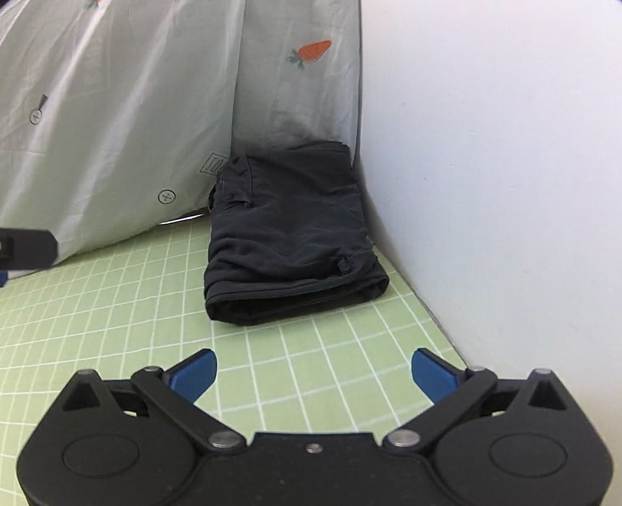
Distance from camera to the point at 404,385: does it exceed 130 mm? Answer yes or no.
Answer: yes
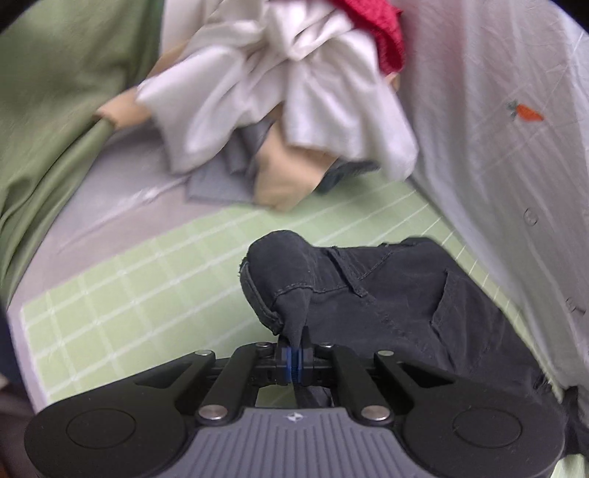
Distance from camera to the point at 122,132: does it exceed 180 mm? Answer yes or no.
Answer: yes
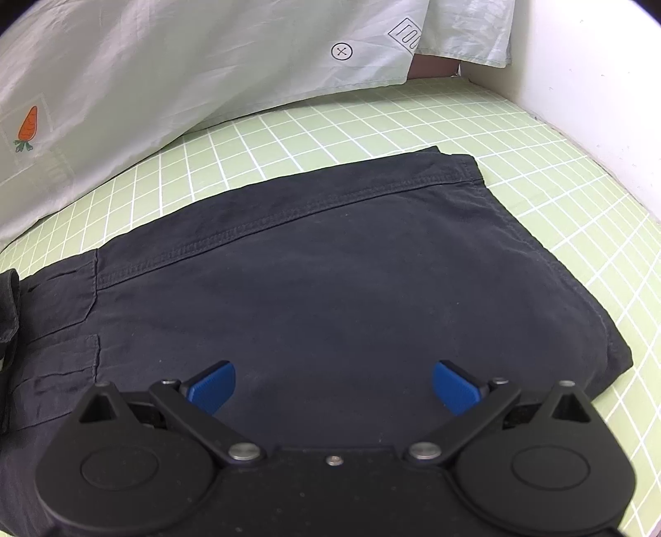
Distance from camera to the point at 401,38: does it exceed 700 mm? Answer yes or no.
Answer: no
